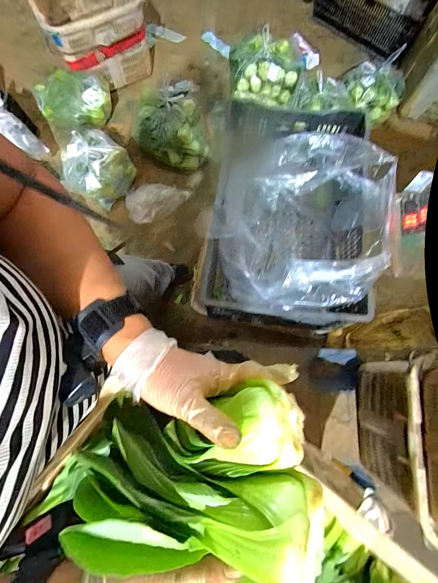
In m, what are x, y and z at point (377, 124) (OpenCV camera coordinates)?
(0.862, -0.910, 1.455)

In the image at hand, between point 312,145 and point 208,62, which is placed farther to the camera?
point 208,62

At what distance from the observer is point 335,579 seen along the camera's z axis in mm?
408

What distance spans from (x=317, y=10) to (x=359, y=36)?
0.31 m

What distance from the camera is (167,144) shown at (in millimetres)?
1250

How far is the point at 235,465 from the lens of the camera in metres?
0.20

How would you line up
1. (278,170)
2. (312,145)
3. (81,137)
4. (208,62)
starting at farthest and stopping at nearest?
(208,62), (81,137), (278,170), (312,145)

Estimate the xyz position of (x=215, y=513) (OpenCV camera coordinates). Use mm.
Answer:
(-3, 155, 187)

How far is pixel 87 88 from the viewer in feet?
4.16

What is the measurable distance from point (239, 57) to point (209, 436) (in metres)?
1.70

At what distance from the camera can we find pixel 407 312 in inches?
43.20

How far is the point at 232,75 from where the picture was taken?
4.767 feet

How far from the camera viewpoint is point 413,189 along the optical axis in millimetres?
706

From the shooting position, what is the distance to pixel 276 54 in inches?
51.89

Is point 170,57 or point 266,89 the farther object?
point 170,57

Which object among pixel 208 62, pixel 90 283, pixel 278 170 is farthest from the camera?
pixel 208 62

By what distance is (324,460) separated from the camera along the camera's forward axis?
67.2 centimetres

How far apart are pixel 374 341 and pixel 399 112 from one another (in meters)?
1.26

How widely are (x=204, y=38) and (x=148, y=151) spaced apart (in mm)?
841

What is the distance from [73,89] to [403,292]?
178.7 cm

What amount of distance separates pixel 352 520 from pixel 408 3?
2420mm

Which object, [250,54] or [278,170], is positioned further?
[250,54]

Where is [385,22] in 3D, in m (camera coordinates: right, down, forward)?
(0.906, -1.461, 1.455)
